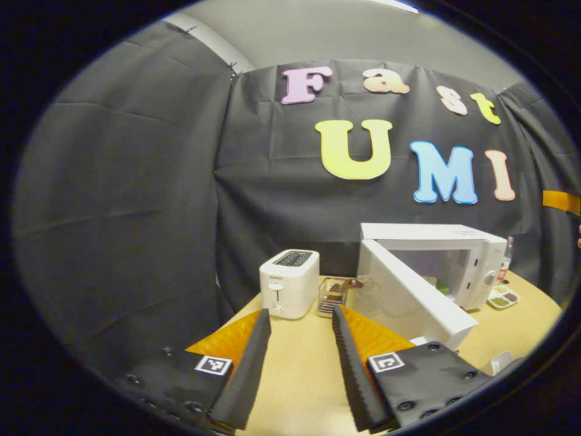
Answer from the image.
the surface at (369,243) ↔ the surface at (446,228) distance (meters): 0.354
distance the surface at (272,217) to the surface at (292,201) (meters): 0.124
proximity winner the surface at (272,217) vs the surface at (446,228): surface at (446,228)
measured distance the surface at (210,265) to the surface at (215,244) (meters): 0.134
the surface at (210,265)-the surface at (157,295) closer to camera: surface at (157,295)
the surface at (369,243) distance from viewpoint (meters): 0.408
